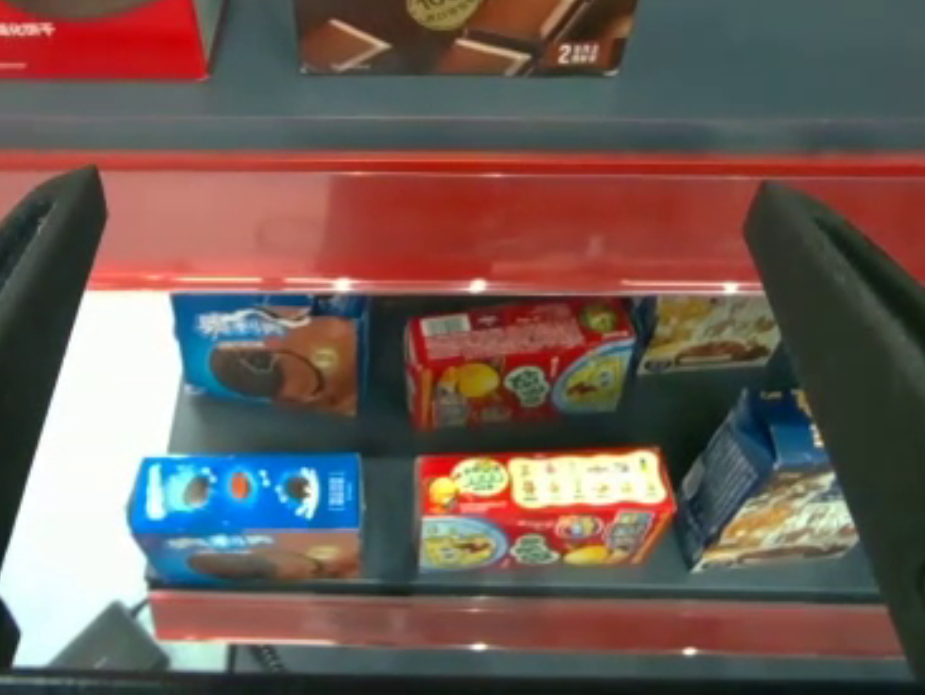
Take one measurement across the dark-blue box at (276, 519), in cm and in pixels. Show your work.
Real size ≈ 13.1 cm
Edge pixels: (130, 519), (360, 519)
Apparent size = 360 - 130 = 230 px
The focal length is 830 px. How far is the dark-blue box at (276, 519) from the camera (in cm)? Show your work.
Depth = focal length * real size / apparent size = 830 * 13.1 / 230 = 47.3 cm
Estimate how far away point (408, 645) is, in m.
0.52
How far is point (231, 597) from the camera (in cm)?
50.6
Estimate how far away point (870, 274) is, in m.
0.10
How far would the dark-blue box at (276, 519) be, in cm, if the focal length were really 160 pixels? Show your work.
Depth = focal length * real size / apparent size = 160 * 13.1 / 230 = 9.1 cm
